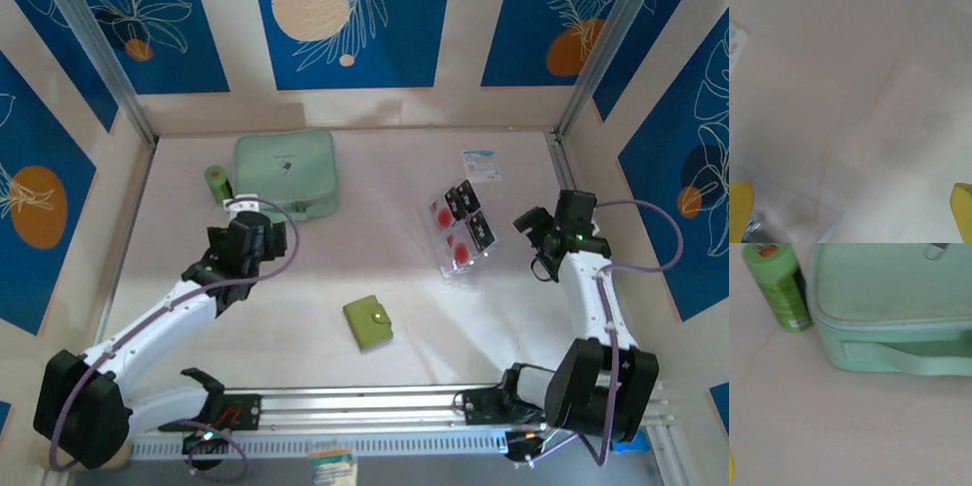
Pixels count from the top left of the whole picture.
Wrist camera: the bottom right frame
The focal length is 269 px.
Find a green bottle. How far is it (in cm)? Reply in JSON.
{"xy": [776, 281], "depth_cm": 26.5}
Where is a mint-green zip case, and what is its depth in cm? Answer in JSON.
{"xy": [944, 281], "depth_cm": 24.0}
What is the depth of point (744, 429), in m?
0.277
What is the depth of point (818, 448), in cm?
25.8
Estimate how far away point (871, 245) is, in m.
0.274
